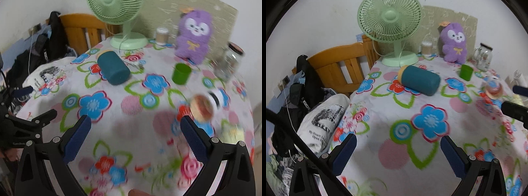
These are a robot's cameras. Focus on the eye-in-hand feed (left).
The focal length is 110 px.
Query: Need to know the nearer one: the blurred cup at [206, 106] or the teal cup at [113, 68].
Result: blurred cup
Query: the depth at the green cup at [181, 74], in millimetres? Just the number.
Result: 280
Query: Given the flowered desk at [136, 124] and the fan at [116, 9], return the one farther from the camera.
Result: fan
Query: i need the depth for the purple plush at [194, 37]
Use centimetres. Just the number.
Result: 33.7
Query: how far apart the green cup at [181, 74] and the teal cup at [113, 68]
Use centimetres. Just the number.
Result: 18.0
